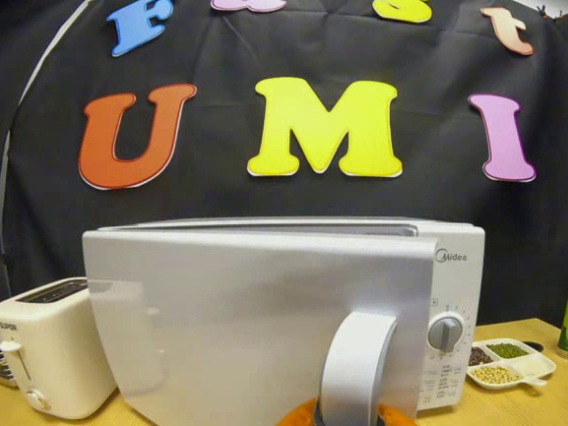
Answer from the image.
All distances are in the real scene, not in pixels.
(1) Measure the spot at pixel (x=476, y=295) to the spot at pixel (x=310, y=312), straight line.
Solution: Approximately 21.6 cm.
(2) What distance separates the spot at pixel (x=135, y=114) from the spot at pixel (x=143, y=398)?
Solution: Approximately 73.1 cm.
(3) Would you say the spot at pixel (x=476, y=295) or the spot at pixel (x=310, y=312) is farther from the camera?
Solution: The spot at pixel (x=476, y=295).
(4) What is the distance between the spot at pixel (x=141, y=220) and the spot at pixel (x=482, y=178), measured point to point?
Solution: Approximately 83.8 cm.
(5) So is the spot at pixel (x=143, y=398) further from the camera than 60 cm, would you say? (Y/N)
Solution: N.
